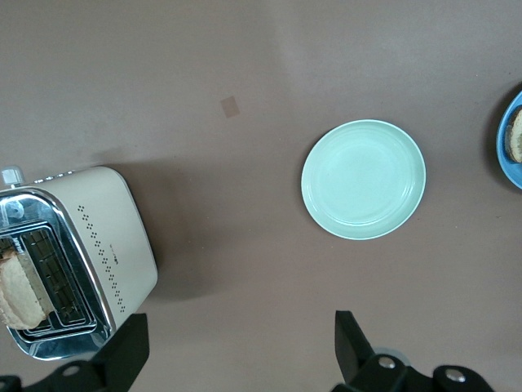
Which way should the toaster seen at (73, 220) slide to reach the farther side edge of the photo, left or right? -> right
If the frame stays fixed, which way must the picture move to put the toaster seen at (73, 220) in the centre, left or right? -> right
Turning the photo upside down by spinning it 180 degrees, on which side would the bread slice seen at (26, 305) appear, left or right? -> right
